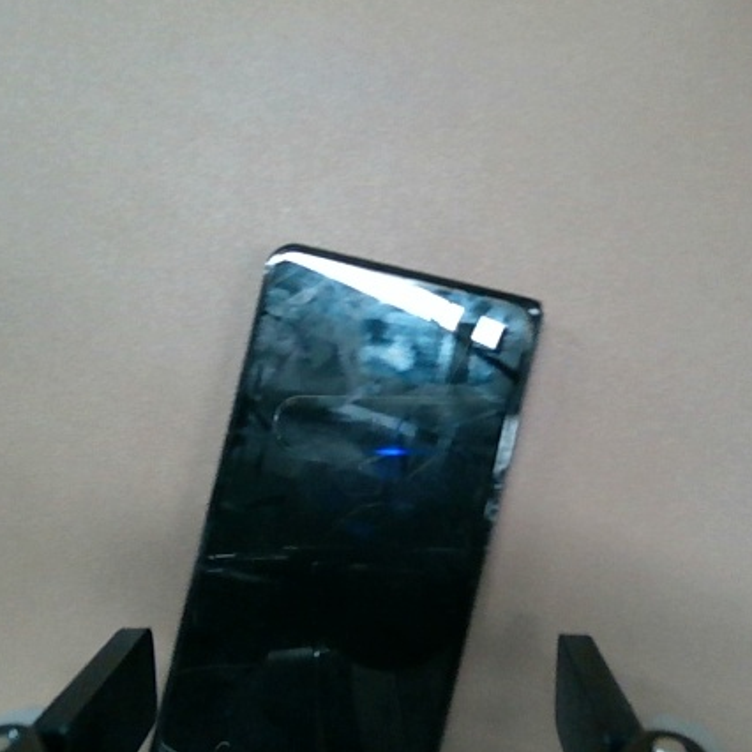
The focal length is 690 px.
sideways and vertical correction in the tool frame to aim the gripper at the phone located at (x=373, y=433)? Right 2 mm, then up 51 mm.
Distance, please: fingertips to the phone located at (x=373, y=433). 52 mm.
